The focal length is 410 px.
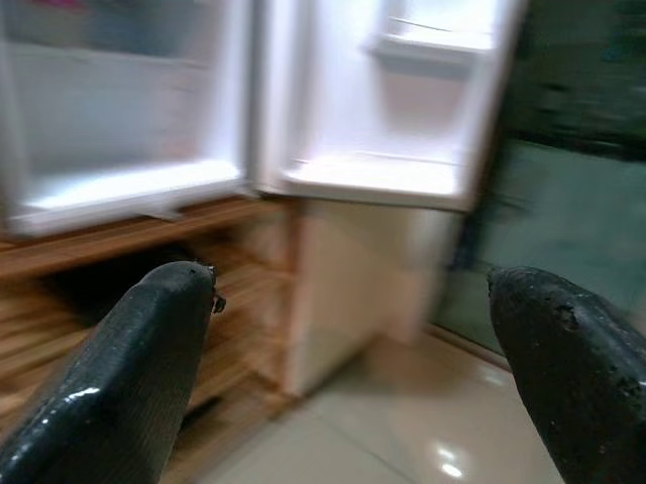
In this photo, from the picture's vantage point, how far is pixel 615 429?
6.2cm

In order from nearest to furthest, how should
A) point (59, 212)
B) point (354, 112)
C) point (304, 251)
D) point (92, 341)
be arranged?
point (92, 341)
point (59, 212)
point (354, 112)
point (304, 251)

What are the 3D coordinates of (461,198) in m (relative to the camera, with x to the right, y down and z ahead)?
(0.221, -0.060, 0.652)

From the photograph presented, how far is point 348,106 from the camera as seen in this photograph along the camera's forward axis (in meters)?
0.65

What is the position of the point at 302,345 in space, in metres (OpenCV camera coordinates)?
(-0.046, 0.249, 0.932)

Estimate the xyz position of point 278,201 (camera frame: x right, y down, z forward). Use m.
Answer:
(-0.080, -0.063, 0.740)

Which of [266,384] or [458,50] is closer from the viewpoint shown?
[458,50]

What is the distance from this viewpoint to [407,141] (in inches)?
26.02

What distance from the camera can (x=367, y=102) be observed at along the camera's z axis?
0.65 m

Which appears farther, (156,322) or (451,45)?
(451,45)

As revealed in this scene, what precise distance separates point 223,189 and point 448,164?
0.37m

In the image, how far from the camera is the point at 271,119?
2.119 ft

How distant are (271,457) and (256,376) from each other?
17.7 centimetres

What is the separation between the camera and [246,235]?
81.2 cm

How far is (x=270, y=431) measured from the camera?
3.212 feet

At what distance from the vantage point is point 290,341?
90.5 centimetres

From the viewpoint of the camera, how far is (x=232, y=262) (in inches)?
32.35

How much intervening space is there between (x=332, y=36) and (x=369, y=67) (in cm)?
7.1

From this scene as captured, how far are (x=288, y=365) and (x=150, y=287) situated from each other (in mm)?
905

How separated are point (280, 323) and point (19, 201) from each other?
1.807ft

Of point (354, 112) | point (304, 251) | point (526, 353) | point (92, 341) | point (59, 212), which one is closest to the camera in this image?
point (92, 341)

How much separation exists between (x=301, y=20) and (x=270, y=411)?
2.707 feet
